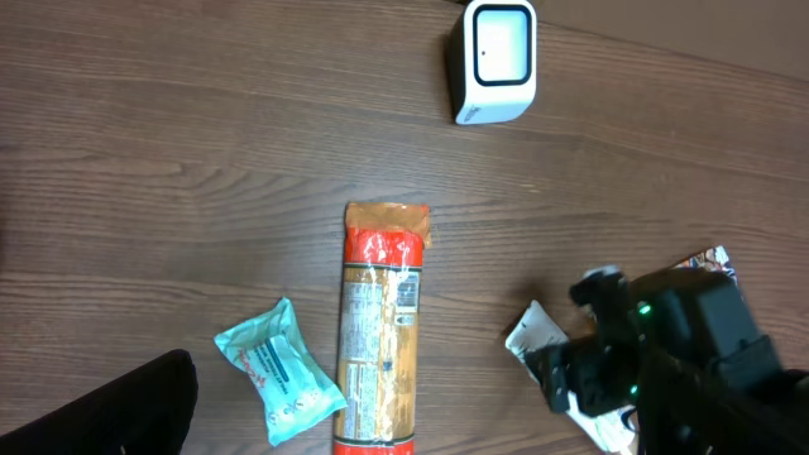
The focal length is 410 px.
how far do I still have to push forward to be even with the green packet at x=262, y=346 24.1 cm.
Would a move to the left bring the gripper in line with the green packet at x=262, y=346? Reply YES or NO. YES.
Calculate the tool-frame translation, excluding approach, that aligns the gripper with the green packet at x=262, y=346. Left: 14.3 cm, then down: 21.1 cm.
